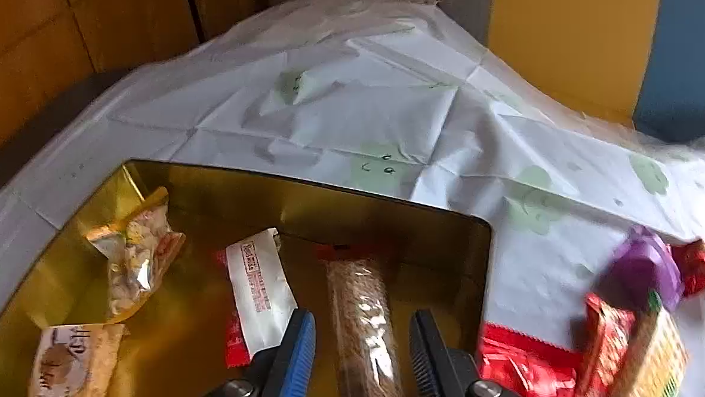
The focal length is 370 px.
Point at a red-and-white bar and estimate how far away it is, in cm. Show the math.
Location: (256, 289)
Edges: (233, 297), (293, 296)
Size in the image = √((293 − 233)² + (297 − 296)²) = 60 px
True size ≈ 3.4 cm
Distance from the camera = focal length × true size / size in the image = 370 × 3.4 / 60 = 21.0 cm
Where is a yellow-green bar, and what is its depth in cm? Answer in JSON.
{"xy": [650, 378], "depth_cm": 12.5}
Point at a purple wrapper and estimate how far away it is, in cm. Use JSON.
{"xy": [645, 268], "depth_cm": 17.3}
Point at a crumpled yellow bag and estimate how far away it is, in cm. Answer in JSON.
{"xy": [137, 259], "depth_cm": 20.6}
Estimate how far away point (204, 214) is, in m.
0.263
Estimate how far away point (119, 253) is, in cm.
21.5
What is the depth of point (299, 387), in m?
0.086
